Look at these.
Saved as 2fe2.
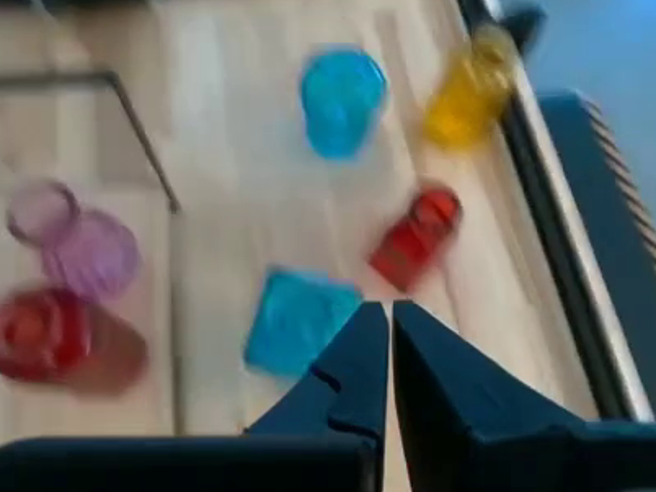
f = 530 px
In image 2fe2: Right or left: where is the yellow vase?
Right
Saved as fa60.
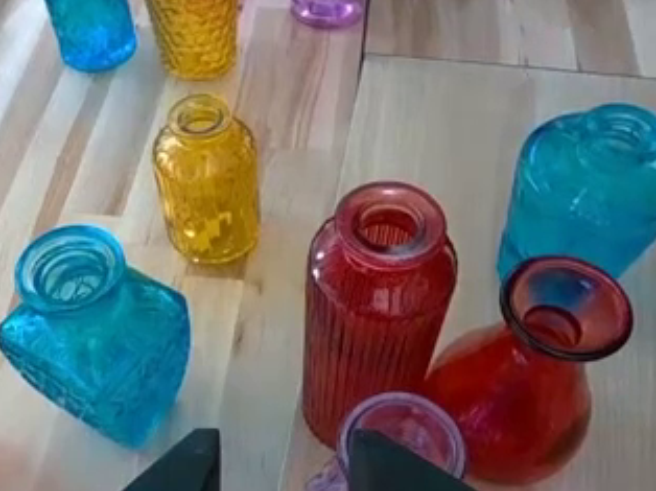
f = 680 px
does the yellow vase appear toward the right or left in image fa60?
Left
